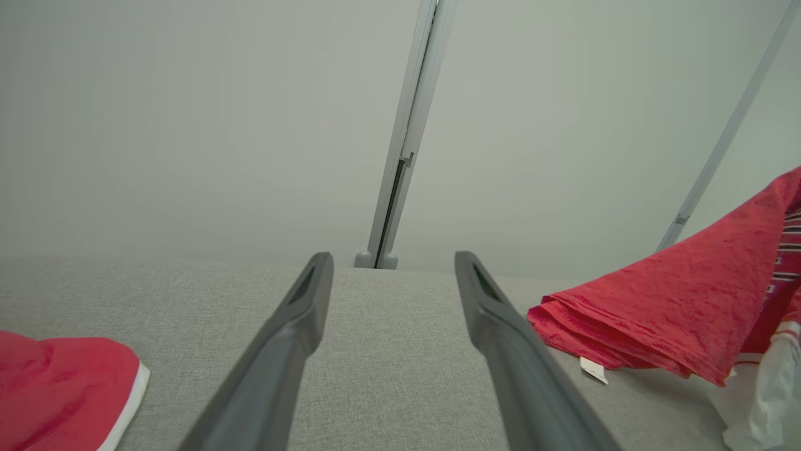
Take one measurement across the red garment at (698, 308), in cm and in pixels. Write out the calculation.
Real span ≈ 13.7 cm
Edge pixels: (667, 248), (730, 370)
Span in pixels = sqrt((730 - 667)^2 + (370 - 248)^2) = 137 px
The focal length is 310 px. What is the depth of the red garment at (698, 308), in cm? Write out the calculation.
Distance = focal length * real span / span in pixels = 310 * 13.7 / 137 = 31.0 cm
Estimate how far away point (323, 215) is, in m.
0.696
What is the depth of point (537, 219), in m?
0.866
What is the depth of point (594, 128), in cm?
79.4
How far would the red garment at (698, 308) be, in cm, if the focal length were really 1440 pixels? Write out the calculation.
Distance = focal length * real span / span in pixels = 1440 * 13.7 / 137 = 144.0 cm
